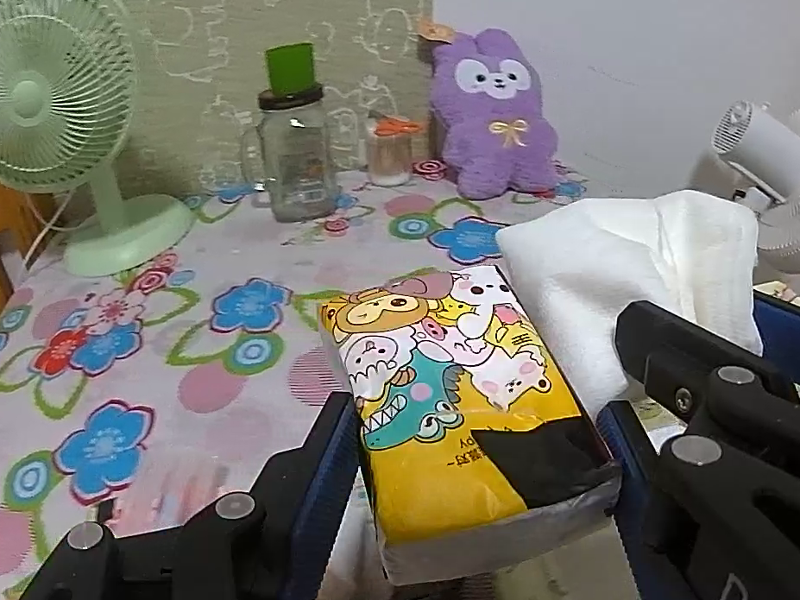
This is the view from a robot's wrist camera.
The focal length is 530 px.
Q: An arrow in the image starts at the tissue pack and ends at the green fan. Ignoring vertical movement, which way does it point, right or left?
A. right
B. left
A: B
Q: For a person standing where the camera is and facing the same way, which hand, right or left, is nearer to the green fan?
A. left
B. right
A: A
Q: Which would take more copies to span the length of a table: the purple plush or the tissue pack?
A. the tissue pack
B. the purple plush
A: A
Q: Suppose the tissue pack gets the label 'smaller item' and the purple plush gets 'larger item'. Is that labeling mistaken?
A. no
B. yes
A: A
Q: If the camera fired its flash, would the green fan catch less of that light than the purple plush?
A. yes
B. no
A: B
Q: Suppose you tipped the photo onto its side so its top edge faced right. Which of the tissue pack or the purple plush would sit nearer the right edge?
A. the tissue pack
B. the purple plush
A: B
